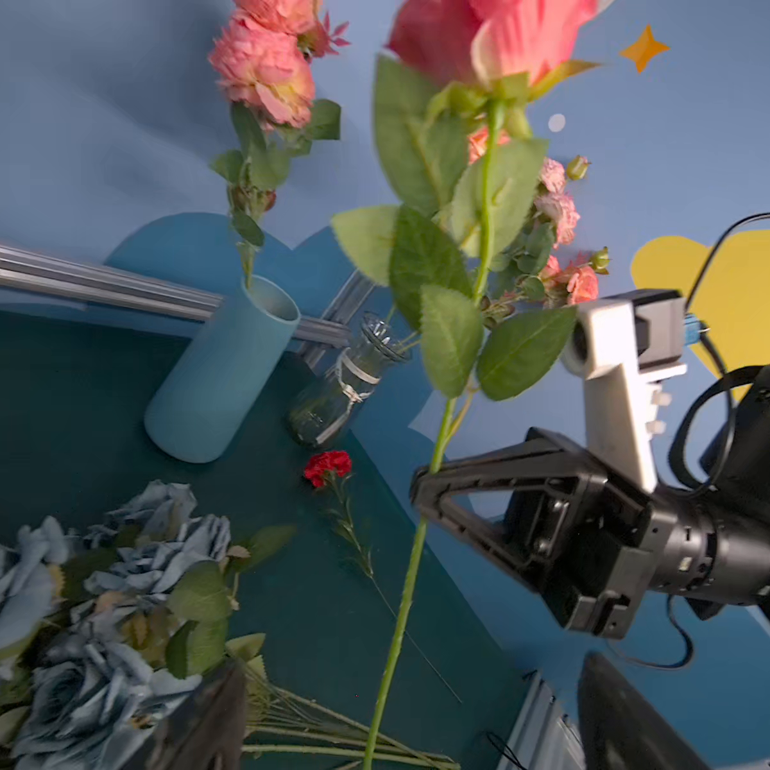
Question: If the image is read out row by row starting from the top, is the pink rose @ column 260, row 62 reached before the blue vase?
Answer: yes

Question: Would the blue vase be in the half of this photo touching the neighbouring image if the neighbour went on the right?
Answer: no

